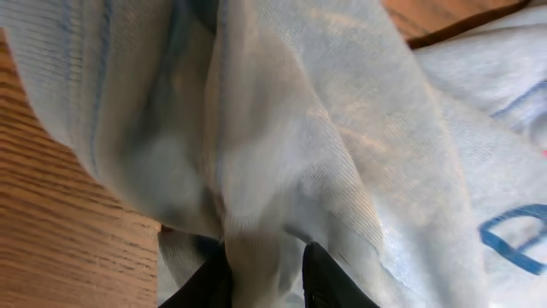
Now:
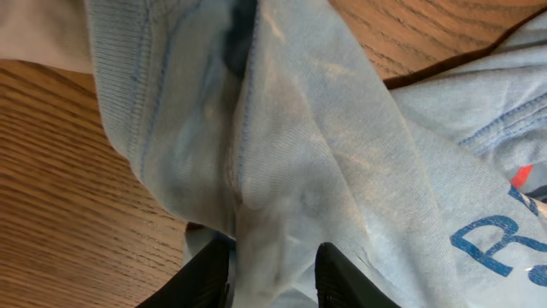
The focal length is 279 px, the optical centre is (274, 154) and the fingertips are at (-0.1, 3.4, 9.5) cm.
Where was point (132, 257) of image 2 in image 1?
[93, 260]
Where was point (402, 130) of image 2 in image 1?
[427, 101]
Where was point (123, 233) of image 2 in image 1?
[81, 232]
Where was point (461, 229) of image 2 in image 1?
[489, 221]
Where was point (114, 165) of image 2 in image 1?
[63, 149]
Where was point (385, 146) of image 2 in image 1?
[407, 122]
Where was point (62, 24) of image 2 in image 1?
out of view
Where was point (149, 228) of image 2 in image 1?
[114, 225]
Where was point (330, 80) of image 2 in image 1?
[333, 37]
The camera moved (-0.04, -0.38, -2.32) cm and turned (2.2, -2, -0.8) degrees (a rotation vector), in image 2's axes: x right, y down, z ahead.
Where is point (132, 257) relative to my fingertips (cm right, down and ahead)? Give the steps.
Same point in image 1: (93, 260)
Lens distortion: small
With the camera's turn undone = (93, 260) rotated by (-2.2, 2, 0.8) degrees = (102, 267)
Disparity in x = 102 - 132 = -30 px
Pixels from centre = 102 - 274 = -172 px
Depth = (focal length * move right - pixels from centre * move ahead) / disparity = (279 * (-0.04) - (-172) * (-2.32)) / (-30) = (-11.16 - 399.04) / (-30) = -410.2 / (-30) = 13.7 cm
Right of the camera = (x - centre x) * depth / focal length = (132 - 274) * 13.7 / 279 = -7.0 cm
Down from the camera = (y - centre y) * depth / focal length = (257 - 154) * 13.7 / 279 = 5.1 cm
From the fingertips = (right, down, depth) - fingertips = (-7.0, 5.1, 13.7) - (-0.1, 3.4, 9.5) = (-6.9, 1.7, 4.2) cm
Between the fingers? no
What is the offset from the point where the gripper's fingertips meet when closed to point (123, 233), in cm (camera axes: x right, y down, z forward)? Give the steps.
Same point in image 1: (81, 232)
Lens distortion: small
With the camera's turn undone = (81, 232) rotated by (-2.2, 2, 0.8) degrees = (92, 239)
Disparity in x = 92 - 123 = -31 px
Pixels from centre = 92 - 274 = -182 px
Depth = (focal length * move right - pixels from centre * move ahead) / disparity = (279 * (-0.04) - (-182) * (-2.32)) / (-31) = (-11.16 - 422.24) / (-31) = -433.4 / (-31) = 14.0 cm
Right of the camera = (x - centre x) * depth / focal length = (123 - 274) * 14.0 / 279 = -7.6 cm
Down from the camera = (y - centre y) * depth / focal length = (233 - 154) * 14.0 / 279 = 4.0 cm
From the fingertips = (right, down, depth) - fingertips = (-7.6, 4.0, 14.0) - (-0.1, 3.4, 9.5) = (-7.5, 0.6, 4.5) cm
Between the fingers? no
